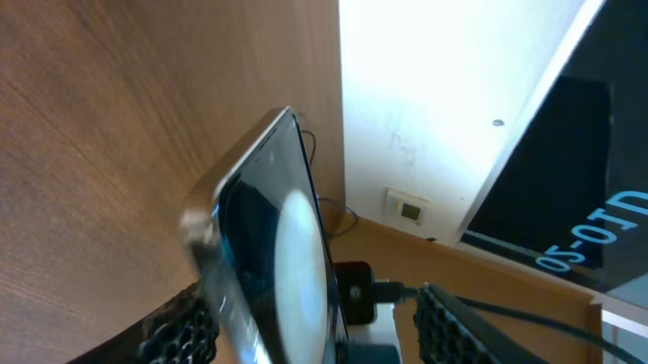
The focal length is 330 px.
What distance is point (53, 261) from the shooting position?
0.27 m

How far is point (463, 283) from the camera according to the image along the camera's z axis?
3.415ft

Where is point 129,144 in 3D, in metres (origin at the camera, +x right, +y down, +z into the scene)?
(-0.177, -0.035, 0.295)

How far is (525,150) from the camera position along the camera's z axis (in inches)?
27.41

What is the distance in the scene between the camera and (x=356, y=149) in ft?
2.94

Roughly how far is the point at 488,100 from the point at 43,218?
26.12 inches

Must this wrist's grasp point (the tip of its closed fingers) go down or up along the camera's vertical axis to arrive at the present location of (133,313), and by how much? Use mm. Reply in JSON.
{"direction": "down", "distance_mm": 116}

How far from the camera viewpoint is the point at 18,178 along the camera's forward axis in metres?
0.23

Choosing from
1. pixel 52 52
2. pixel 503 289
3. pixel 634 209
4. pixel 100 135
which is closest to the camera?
pixel 52 52

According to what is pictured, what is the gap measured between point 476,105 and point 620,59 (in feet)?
0.69

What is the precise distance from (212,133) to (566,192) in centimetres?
78.7

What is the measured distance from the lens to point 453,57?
0.58 meters

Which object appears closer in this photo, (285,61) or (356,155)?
(285,61)

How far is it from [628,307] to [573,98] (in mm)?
834

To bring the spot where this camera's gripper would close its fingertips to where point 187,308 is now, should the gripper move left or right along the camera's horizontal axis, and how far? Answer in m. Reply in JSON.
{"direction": "left", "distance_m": 0.031}

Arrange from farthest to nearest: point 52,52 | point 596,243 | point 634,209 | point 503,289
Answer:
point 503,289 > point 596,243 > point 634,209 > point 52,52

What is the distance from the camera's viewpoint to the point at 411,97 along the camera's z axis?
684mm

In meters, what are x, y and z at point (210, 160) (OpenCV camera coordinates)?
(-0.142, -0.028, 0.406)

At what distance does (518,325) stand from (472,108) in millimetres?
688

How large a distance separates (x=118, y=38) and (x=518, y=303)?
1.16 m

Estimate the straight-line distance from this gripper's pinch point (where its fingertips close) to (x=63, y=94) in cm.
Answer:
25.2

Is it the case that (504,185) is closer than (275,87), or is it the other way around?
(275,87)

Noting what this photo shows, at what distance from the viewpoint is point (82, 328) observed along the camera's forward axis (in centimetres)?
31.3

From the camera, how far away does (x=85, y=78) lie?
0.24 m

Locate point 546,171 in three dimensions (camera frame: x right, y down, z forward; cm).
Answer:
(49.2, -2.5, 72.5)

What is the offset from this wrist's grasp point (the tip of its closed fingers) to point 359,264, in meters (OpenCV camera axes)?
(0.027, 0.026, 0.145)

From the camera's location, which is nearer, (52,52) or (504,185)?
(52,52)
